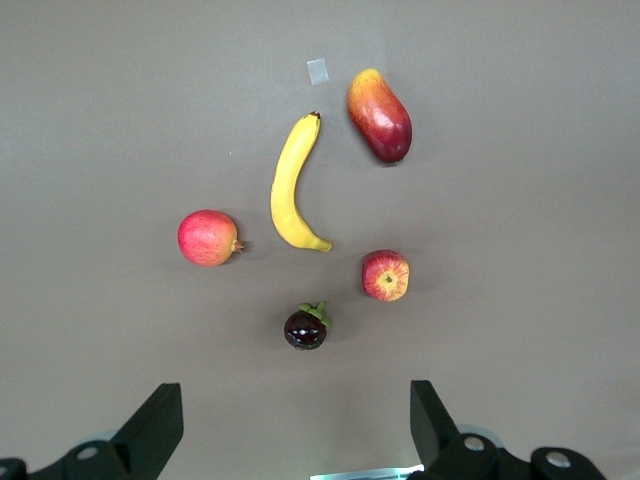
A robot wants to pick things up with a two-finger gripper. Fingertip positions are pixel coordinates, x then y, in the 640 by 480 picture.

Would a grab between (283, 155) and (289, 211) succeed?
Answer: No

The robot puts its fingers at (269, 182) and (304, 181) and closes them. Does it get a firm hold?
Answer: Yes

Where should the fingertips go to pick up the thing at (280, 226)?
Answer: [[265, 189], [305, 185]]

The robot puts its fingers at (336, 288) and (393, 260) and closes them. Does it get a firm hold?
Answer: No

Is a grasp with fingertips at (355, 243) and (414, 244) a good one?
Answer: No

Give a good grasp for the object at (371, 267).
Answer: [[355, 287], [412, 258]]

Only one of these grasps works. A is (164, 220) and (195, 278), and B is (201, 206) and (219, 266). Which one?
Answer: B

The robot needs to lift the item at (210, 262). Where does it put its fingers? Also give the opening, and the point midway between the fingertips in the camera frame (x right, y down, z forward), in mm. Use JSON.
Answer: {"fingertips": [[187, 209], [229, 262]], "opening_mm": 90, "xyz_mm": [-154, -10, 523]}

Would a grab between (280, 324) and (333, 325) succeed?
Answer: Yes

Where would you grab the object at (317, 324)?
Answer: [[278, 322], [336, 327]]

